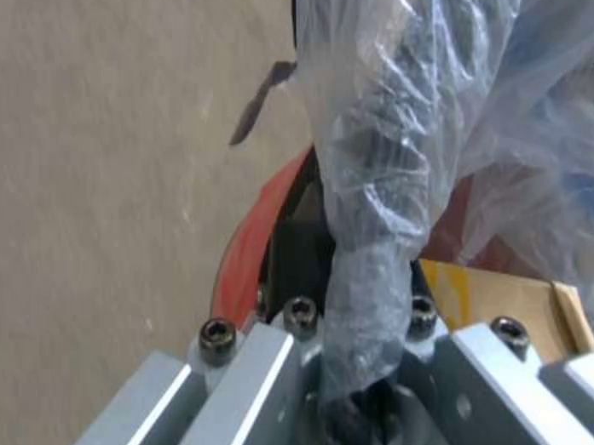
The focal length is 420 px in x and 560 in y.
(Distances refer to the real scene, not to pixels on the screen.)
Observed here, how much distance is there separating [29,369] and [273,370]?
16.91 inches

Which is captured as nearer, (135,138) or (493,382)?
(493,382)

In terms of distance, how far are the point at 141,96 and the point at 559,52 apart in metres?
0.540

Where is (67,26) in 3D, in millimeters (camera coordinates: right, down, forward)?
(-320, -205, 570)

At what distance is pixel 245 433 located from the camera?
0.067m

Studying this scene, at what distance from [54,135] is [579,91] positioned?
1.760ft

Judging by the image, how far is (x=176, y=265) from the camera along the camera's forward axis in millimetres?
515

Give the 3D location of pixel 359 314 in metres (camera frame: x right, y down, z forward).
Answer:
(0.013, 0.015, 0.089)

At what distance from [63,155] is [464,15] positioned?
1.719 feet

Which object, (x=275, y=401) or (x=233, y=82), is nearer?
(x=275, y=401)

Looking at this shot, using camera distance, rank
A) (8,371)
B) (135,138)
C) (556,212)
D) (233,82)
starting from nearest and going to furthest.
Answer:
(556,212)
(8,371)
(135,138)
(233,82)

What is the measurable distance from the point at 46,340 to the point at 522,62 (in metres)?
0.456

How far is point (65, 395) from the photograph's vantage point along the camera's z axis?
41.4 centimetres

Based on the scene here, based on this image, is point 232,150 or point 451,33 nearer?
point 451,33

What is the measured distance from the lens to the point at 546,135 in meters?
0.175

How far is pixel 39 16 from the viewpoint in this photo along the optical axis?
21.91 inches

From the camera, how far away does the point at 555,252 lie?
0.198 m

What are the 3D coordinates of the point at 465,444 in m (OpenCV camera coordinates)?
(0.033, 0.033, 0.082)

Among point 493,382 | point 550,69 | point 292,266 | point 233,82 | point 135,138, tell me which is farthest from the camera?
point 233,82

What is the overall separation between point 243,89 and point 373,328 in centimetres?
61.7

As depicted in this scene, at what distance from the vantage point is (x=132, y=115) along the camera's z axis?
1.851 ft

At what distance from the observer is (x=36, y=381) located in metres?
0.407

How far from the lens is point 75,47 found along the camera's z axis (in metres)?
0.564
